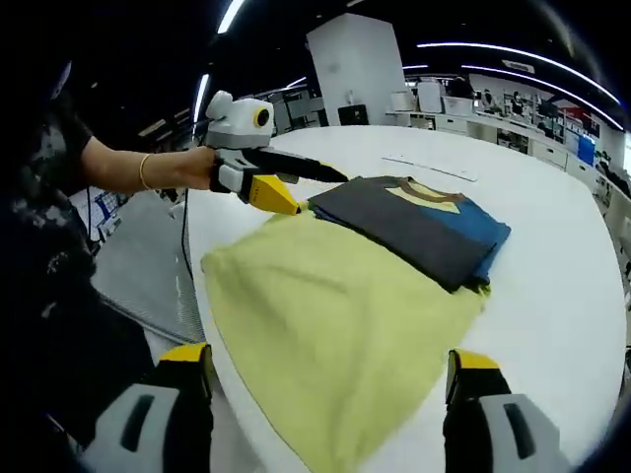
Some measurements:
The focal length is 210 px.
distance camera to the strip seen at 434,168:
44.5 centimeters
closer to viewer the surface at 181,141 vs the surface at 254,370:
the surface at 254,370
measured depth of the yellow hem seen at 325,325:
19.8 centimeters
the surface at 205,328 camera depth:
22.3 centimeters
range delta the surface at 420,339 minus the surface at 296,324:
-4.2 centimeters
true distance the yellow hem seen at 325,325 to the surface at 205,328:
15.8 centimeters
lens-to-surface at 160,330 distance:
17.3 centimeters
